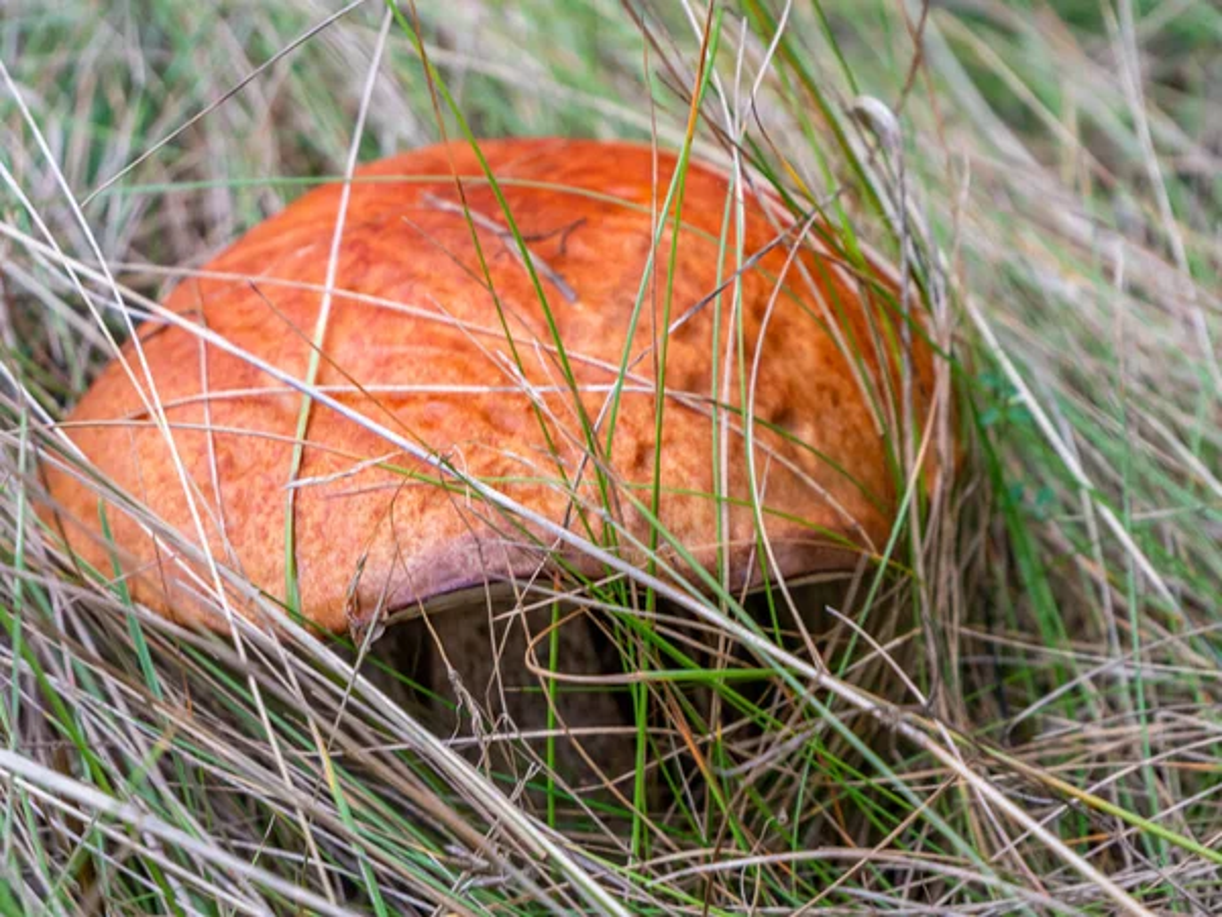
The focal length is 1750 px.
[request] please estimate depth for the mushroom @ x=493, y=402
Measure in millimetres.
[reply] Close to 268 mm.
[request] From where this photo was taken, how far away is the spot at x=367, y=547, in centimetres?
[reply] It's roughly 25.8 cm from the lens.
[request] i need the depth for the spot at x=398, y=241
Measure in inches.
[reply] I'd say 11.5 in.
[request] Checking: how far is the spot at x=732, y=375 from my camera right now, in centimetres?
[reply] Roughly 27.8 cm from the viewpoint.
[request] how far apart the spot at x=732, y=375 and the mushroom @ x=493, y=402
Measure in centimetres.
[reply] About 3.9 cm.
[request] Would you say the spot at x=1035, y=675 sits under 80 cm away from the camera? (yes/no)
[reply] yes
